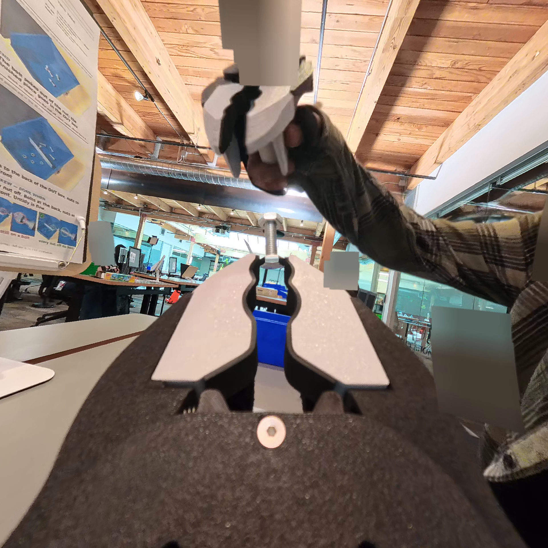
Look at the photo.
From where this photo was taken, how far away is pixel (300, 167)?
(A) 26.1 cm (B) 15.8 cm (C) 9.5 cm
(A) 26.1 cm

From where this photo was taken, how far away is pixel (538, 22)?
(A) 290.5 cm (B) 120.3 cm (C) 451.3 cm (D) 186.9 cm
(D) 186.9 cm

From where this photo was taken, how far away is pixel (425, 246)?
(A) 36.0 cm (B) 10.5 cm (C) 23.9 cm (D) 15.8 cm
(A) 36.0 cm

